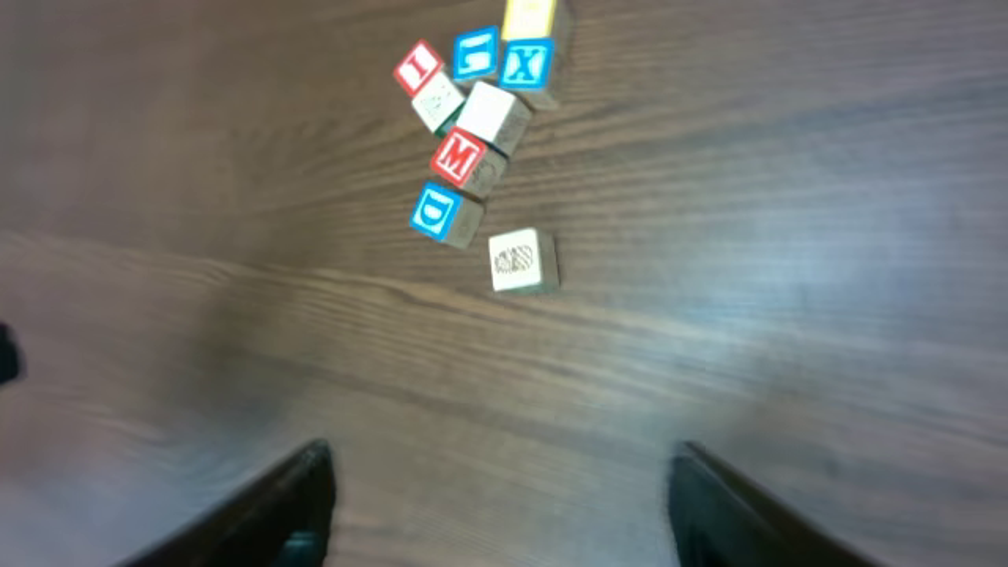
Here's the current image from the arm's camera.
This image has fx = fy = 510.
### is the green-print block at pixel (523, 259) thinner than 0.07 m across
yes

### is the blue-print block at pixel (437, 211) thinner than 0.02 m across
no

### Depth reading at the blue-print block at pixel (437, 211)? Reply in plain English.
The camera is 0.314 m from the blue-print block at pixel (437, 211).

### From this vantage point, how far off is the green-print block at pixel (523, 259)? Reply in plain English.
Estimated at 0.284 m.

